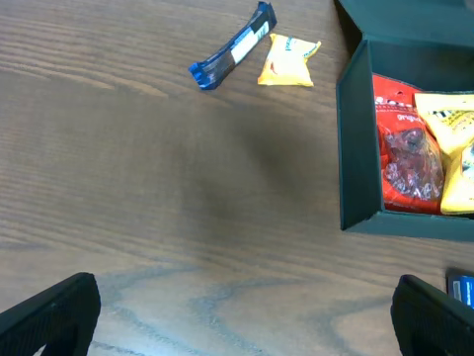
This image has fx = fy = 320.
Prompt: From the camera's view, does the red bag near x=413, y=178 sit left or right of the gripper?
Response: Right.

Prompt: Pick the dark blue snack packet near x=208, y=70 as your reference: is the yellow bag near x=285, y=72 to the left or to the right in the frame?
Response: Right.

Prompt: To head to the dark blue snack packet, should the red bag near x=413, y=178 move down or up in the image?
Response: Up.

